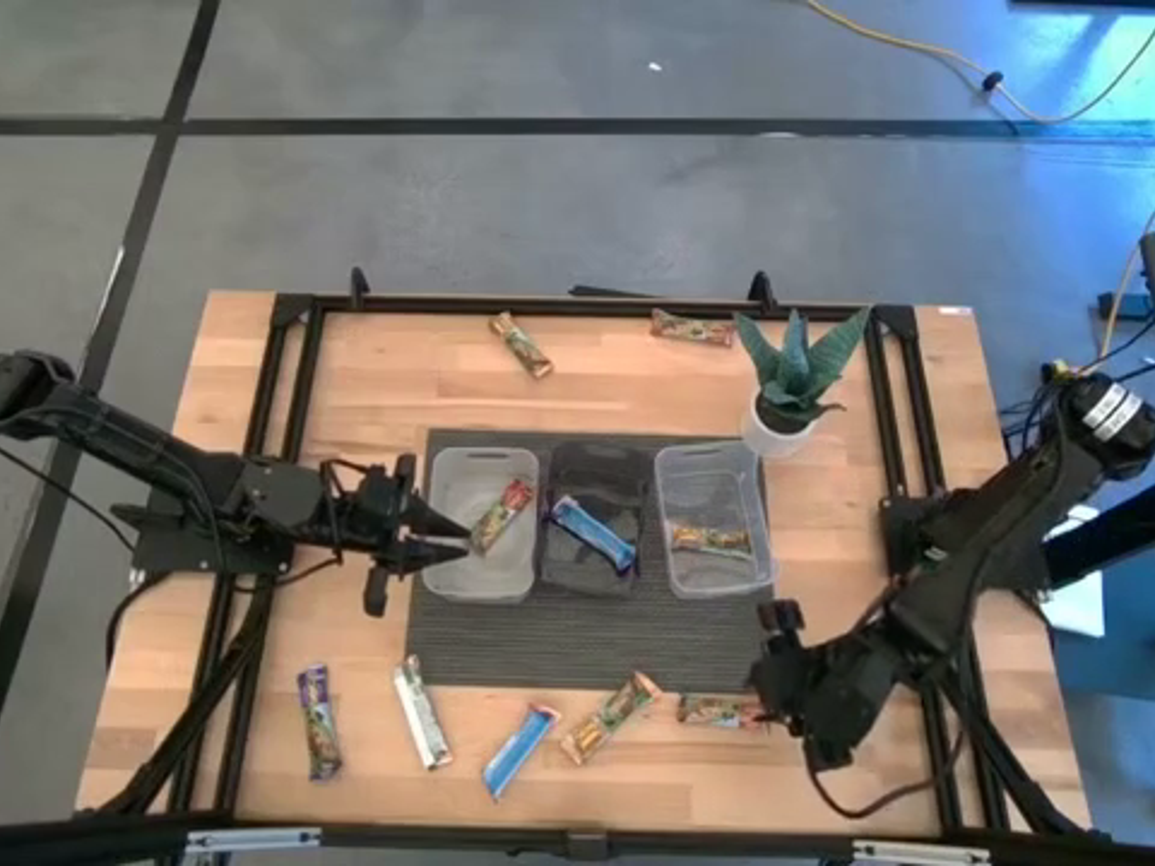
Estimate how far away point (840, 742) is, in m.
0.797
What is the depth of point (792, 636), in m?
0.851
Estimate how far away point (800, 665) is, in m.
0.788
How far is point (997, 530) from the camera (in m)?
0.682
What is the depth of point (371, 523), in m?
0.783
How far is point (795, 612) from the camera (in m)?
0.864
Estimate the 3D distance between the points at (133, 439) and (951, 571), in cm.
80.1
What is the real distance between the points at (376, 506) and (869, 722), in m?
0.505
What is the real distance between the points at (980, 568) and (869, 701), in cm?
15.6
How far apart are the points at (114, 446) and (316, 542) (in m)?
0.217
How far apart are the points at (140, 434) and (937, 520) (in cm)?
88.4
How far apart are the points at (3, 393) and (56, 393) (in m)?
0.064
